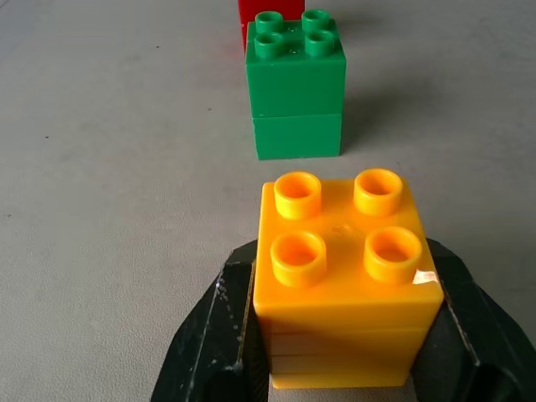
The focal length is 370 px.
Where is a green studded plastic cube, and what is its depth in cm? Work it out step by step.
Position in the image: (294, 57)
Opposite edges: (246, 65), (345, 60)
Span in pixels = √((345 - 246)² + (65 - 60)²) = 99 px
Physical span ≈ 3.1 cm
Distance from the camera = focal length × physical span / span in pixels = 370 × 3.1 / 99 = 11.6 cm
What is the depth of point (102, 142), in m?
0.154
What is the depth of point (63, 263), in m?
0.118
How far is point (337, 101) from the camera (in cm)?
12.7
